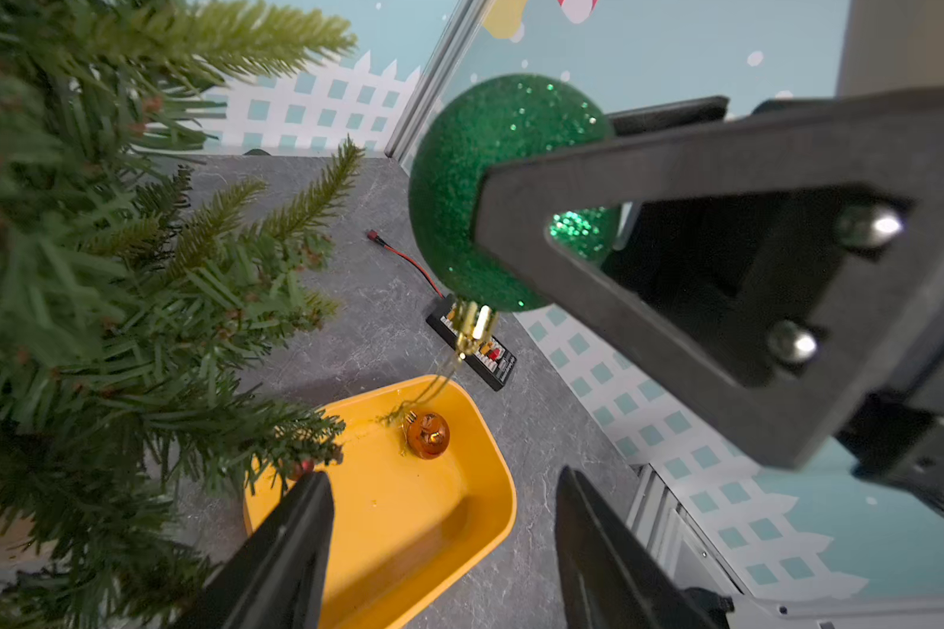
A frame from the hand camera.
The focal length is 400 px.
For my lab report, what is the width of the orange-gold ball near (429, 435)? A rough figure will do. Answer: roughly 2 in
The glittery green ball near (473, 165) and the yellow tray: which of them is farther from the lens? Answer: the yellow tray
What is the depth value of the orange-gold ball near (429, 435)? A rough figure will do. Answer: It's roughly 17 in from the lens.
